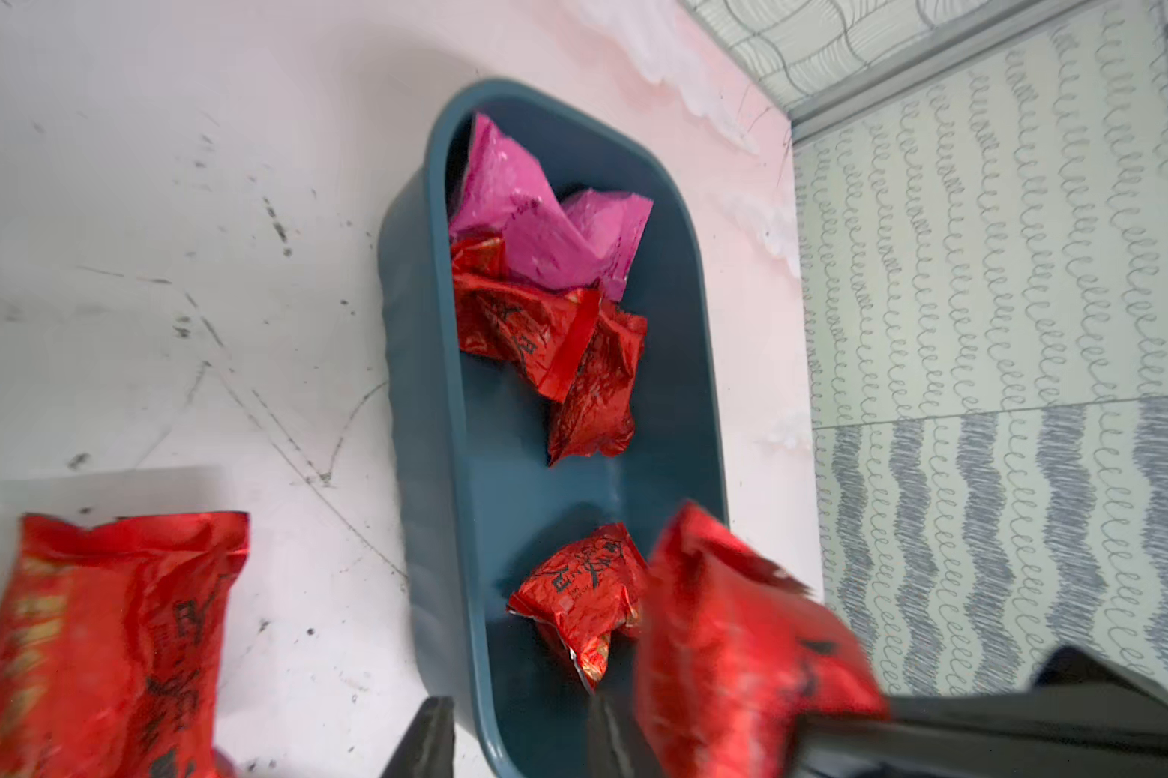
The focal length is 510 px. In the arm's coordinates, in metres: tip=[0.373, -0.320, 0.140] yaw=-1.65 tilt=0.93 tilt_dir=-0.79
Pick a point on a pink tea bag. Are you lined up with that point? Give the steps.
Pink tea bag: pixel (544, 226)
Where the gripper would land if it went straight down: (306, 636)
Error right in the image ~ 0.063 m
Error up in the image ~ 0.147 m
Image right, in the arm's axes = (cos(yaw), sin(yaw)) = (cos(-1.65), sin(-1.65)) = (-0.079, -0.997)
Image up, in the arm's axes = (-sin(yaw), cos(yaw)) = (0.997, -0.079)
Move = error right * image right + error up * image up = 0.063 * (-0.079, -0.997) + 0.147 * (0.997, -0.079) = (0.142, -0.074) m
New position = tip + move = (0.373, -0.320) + (0.142, -0.074) = (0.515, -0.394) m
Distance to move = sqrt(0.142**2 + (-0.074)**2) = 0.160 m
Lined up (within 0.02 m)? 0.160 >= 0.02, so no
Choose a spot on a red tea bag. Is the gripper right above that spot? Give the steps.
Red tea bag: pixel (747, 676)
Where the gripper would land if it went straight down: (306, 636)
Error right in the image ~ 0.028 m
Error up in the image ~ 0.008 m (measured in the arm's xy plane; from this camera angle, the point appears below the landing spot)
Image right, in the arm's axes = (cos(yaw), sin(yaw)) = (cos(-1.65), sin(-1.65)) = (-0.079, -0.997)
Image up, in the arm's axes = (-sin(yaw), cos(yaw)) = (0.997, -0.079)
Move = error right * image right + error up * image up = 0.028 * (-0.079, -0.997) + 0.008 * (0.997, -0.079) = (0.006, -0.029) m
New position = tip + move = (0.373, -0.320) + (0.006, -0.029) = (0.379, -0.349) m
Distance to move = sqrt(0.006**2 + (-0.029)**2) = 0.030 m
Lined up (within 0.02 m)? 0.030 >= 0.02, so no
